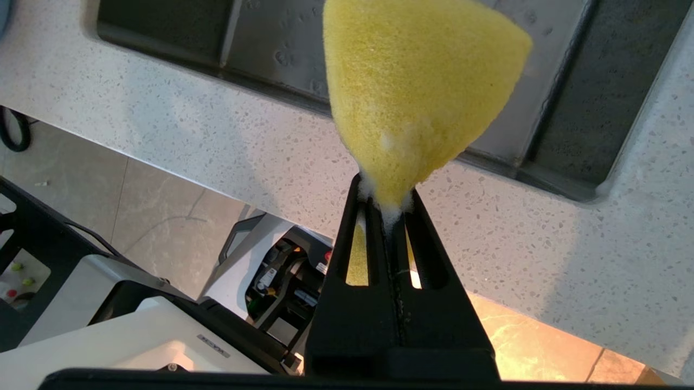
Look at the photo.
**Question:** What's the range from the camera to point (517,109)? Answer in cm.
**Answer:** 47.5 cm

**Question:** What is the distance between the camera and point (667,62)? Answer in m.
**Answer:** 0.255 m

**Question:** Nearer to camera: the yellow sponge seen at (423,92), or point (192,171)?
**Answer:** the yellow sponge seen at (423,92)

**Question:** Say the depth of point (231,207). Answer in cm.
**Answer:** 139.0 cm

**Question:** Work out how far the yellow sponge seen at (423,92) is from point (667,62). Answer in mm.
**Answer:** 276 mm

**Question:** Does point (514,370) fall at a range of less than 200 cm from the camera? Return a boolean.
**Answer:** true

